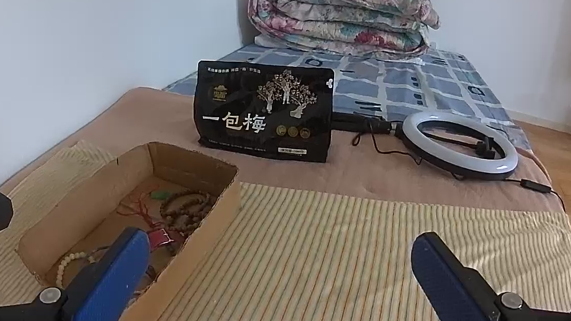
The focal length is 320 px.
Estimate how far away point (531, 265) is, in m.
0.289
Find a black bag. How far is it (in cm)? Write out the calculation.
Pixel: (267, 111)
Edge pixels: (194, 105), (331, 116)
Apparent span = sqrt((331 - 194)**2 + (116 - 105)**2) = 137 px
True span ~ 23.4 cm
Distance = focal length * true span / apparent span = 320 * 23.4 / 137 = 54.7 cm
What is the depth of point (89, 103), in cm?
63.4
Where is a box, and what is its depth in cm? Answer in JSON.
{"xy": [84, 222], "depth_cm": 34.5}
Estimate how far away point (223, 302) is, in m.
0.288
